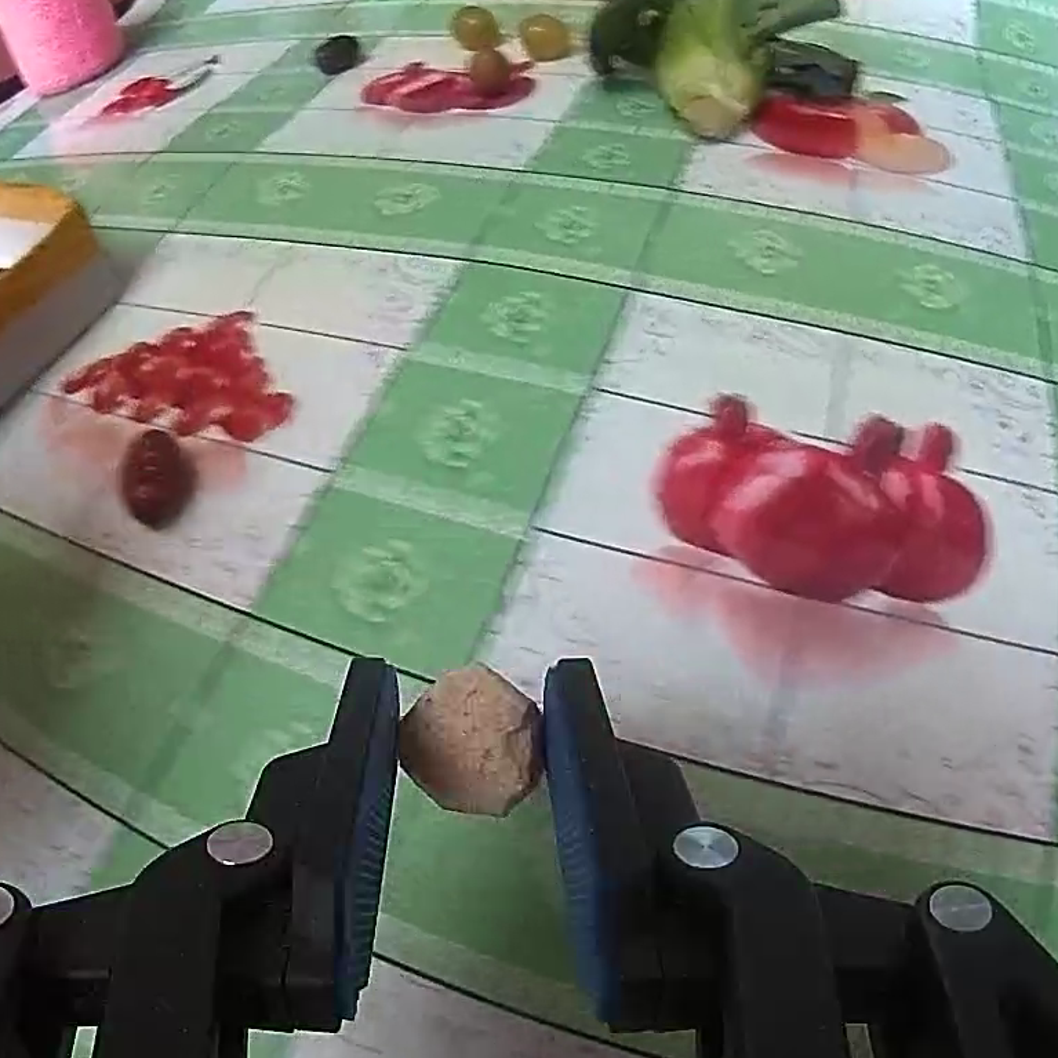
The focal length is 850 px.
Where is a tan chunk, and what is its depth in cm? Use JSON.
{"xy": [471, 741], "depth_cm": 11.4}
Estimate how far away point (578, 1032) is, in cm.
13.0
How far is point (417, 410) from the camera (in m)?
0.239
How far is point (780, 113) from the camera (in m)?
0.325
